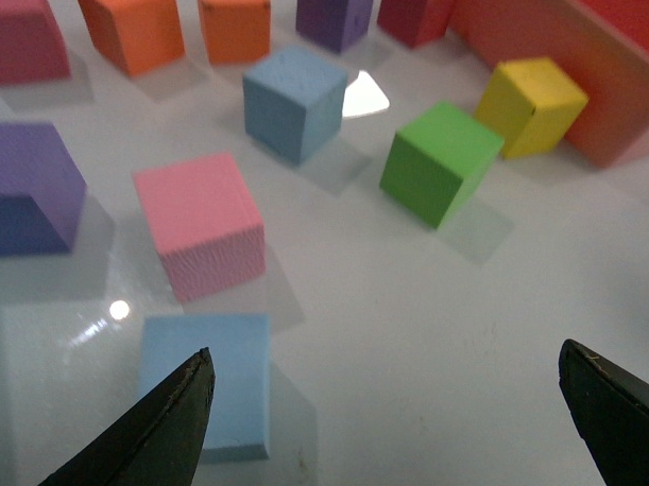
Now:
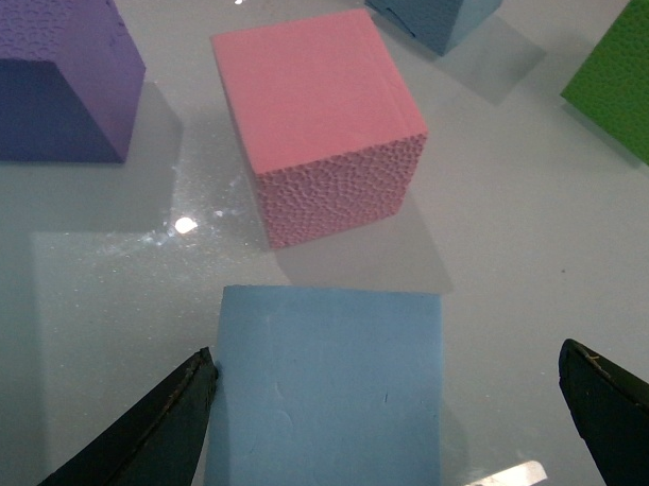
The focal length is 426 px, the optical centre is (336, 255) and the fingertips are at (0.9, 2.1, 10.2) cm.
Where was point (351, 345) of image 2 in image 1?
[216, 343]
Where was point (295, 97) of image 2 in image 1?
[184, 208]
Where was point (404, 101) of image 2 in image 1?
[250, 207]
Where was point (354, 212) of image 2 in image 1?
[232, 275]
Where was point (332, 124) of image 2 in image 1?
[206, 223]
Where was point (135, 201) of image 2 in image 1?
[80, 278]
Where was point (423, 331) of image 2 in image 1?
[254, 333]
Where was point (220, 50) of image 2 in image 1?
[137, 180]
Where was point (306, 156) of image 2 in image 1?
[190, 243]
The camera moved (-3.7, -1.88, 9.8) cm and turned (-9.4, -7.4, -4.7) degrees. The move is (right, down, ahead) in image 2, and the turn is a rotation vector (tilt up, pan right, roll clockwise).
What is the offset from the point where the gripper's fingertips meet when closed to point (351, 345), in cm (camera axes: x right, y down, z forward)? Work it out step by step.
Match in image 1: (216, 343)
Lens distortion: small
Corrected for the turn = (216, 343) rotated by (9.4, 7.4, 4.7) degrees = (272, 263)
Disparity in y = 263 - 345 = -82 px
Pixels from centre = 263 - 255 = 8 px
Depth = (focal length * move down - pixels from centre * move ahead) / disparity = (426 * (-1.88) - 8 * 9.8) / (-82) = (-800.88 - 78.4) / (-82) = -879.28 / (-82) = 10.7 cm
Right of the camera = (x - centre x) * depth / focal length = (351 - 336) * 10.7 / 426 = 0.4 cm
Down from the camera = (y - centre y) * depth / focal length = (345 - 255) * 10.7 / 426 = 2.3 cm
Offset = (right, down, depth) - fingertips = (0.4, 2.3, 10.7) - (0.9, 2.1, 10.2) = (-0.5, 0.2, 0.5) cm
Would closing now pinch that exact spot? yes
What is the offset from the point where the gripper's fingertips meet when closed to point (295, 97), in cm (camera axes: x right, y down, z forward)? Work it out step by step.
Match in image 1: (184, 208)
Lens distortion: small
Corrected for the turn = (184, 208) rotated by (9.4, 7.4, 4.7) degrees = (247, 128)
Disparity in x = 247 - 295 = -48 px
Pixels from centre = 247 - 336 = -89 px
Depth = (focal length * move right - pixels from centre * move ahead) / disparity = (426 * (-3.7) - (-89) * 9.8) / (-48) = (-1576.2 - (-872.2)) / (-48) = -704 / (-48) = 14.7 cm
Right of the camera = (x - centre x) * depth / focal length = (295 - 336) * 14.7 / 426 = -1.4 cm
Down from the camera = (y - centre y) * depth / focal length = (97 - 255) * 14.7 / 426 = -5.5 cm
Offset = (right, down, depth) - fingertips = (-1.4, -5.5, 14.7) - (0.9, 2.1, 10.2) = (-2.3, -7.6, 4.5) cm
Would closing now pinch that exact spot? no
